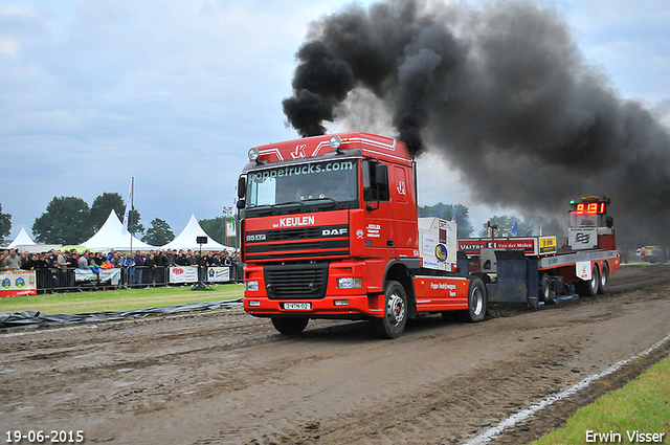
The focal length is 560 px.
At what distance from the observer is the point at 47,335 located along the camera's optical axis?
34.2 feet

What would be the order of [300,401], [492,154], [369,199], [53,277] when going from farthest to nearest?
1. [492,154]
2. [53,277]
3. [369,199]
4. [300,401]

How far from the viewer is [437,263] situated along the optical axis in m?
10.8

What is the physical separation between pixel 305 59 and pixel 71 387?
1032 cm

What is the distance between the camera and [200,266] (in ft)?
82.2

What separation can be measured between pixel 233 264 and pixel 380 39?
14.8 m

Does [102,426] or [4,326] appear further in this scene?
[4,326]

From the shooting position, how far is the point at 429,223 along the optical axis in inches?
420

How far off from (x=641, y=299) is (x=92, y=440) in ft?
51.2

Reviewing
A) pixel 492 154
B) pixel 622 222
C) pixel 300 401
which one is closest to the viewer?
pixel 300 401

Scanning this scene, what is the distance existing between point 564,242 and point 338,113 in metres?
9.10

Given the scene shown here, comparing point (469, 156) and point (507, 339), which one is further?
point (469, 156)

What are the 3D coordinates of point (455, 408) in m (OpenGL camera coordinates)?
(1.11, -1.71, -5.18)

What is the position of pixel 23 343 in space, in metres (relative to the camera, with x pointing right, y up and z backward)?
(-5.16, -2.01, -9.35)

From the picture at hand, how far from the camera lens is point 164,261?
80.8ft

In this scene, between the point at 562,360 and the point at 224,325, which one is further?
the point at 224,325

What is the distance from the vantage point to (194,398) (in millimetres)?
5484

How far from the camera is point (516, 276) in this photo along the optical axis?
1464 cm

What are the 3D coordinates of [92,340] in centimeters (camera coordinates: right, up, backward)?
(-413, -202, -963)

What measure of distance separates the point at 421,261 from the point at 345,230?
2.19 meters

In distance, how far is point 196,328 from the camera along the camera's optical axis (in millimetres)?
11391

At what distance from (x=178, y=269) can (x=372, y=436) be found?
852 inches

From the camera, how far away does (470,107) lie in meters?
19.4
